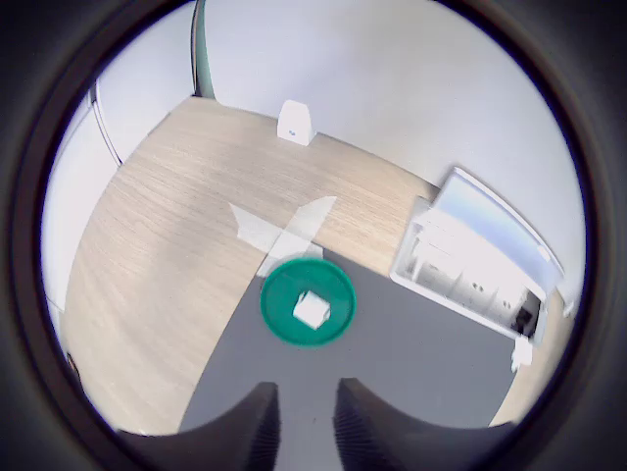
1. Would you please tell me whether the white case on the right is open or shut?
The white case on the right is open, with its lid raised.
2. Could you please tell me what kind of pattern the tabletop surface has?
The tabletop has a light wood-grain pattern.
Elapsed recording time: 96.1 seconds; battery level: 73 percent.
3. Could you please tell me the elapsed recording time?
The elapsed recording time is 96.1 seconds.
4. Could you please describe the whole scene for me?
A round green dish or lid holding a small white object sits at the edge of a dark grey mat on a wooden table. An open white case with compartments is on the right, and a small white object stands near the back of the table. Two dark gripper fingers are visible at the bottom of the circular view.
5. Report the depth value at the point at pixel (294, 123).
304 millimetres
